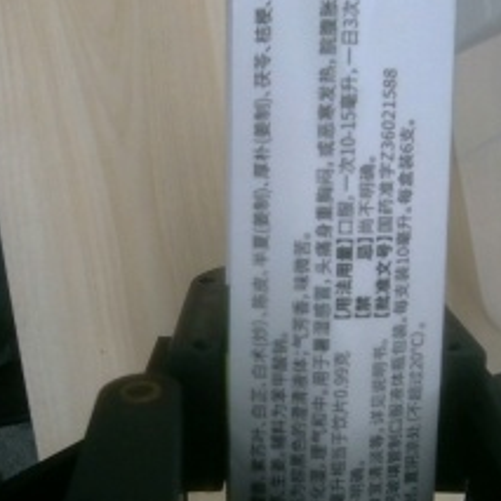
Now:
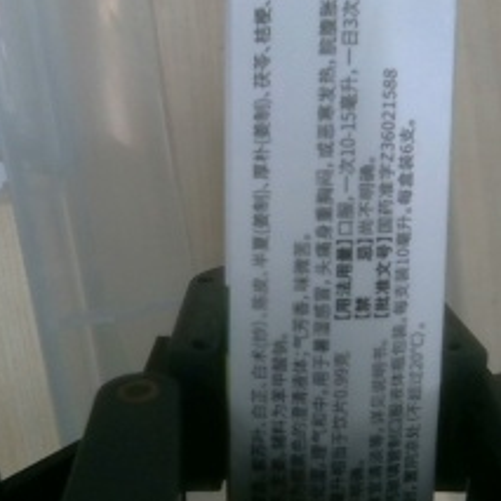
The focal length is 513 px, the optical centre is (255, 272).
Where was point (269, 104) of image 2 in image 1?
moved
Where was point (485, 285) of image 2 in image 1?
out of view
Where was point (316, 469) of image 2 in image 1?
moved
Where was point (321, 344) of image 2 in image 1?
moved
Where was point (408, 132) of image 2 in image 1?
moved
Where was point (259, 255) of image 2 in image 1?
moved
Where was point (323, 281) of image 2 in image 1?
moved
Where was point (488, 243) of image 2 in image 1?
out of view
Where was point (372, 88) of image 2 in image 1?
moved
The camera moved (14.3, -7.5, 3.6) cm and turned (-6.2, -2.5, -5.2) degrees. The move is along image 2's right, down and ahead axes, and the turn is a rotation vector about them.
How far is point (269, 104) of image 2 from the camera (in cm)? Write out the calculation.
In image 1: it moved, so can't triangulate
Estimated depth ≈ 6.6 cm
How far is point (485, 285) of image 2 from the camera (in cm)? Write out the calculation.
In image 1: out of view, so can't triangulate
Estimated depth ≈ 18.8 cm
